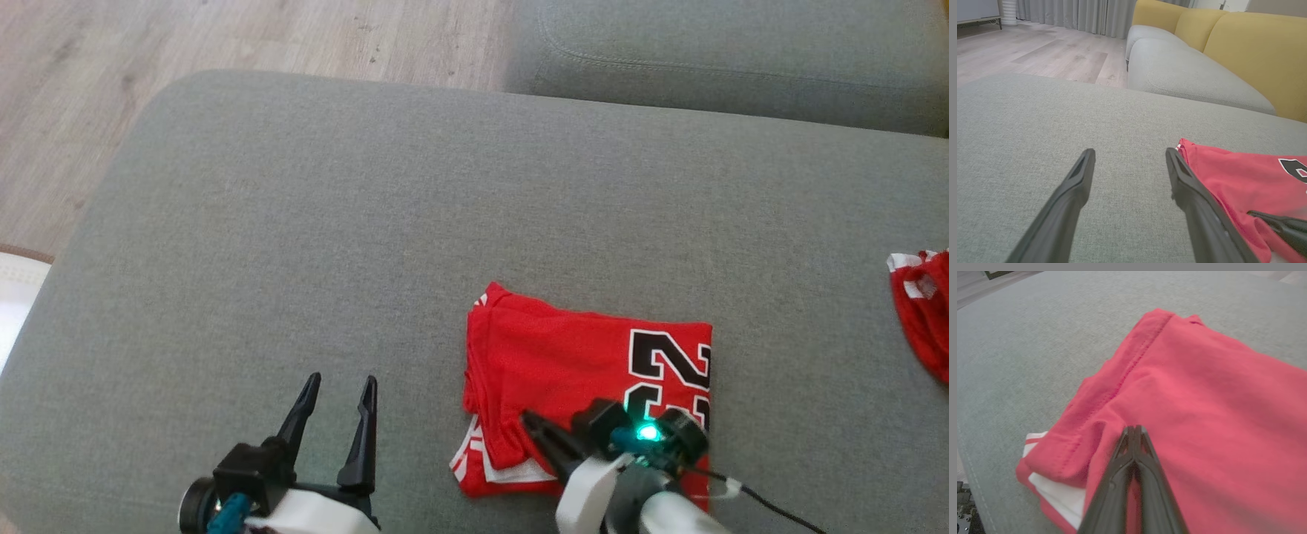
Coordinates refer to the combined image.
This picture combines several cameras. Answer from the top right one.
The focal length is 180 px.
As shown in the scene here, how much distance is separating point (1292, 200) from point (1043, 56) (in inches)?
79.34

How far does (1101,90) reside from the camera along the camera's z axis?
416 mm

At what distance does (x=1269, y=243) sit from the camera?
6.05 inches

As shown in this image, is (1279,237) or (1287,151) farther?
(1287,151)

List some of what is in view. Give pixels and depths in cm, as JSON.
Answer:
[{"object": "garment", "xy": [1243, 179], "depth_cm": 21.4}, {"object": "yellow backrest", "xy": [1279, 55], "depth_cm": 79.4}]

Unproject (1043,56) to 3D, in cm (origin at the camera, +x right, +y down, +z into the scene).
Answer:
(-86.8, -73.6, 174.2)

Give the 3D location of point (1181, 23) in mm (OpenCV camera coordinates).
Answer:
(625, -1382, 2305)

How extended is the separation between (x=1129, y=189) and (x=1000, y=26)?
3.165m

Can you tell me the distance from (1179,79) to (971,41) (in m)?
2.245

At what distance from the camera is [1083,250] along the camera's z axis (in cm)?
15.0

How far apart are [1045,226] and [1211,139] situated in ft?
0.985

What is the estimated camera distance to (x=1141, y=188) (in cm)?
20.6

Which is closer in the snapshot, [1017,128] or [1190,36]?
[1017,128]

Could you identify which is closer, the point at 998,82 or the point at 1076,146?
the point at 1076,146

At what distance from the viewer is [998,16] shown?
7.368ft

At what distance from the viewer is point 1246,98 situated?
2.221ft

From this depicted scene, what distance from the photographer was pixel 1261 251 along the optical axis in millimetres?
146

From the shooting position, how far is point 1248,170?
0.221 metres
